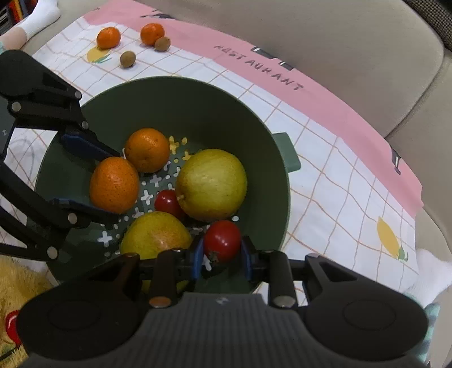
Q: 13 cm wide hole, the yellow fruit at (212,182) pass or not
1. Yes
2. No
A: 1.
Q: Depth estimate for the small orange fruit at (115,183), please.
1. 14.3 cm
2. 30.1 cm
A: 1.
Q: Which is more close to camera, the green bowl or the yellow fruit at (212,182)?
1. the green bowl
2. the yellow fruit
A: 2.
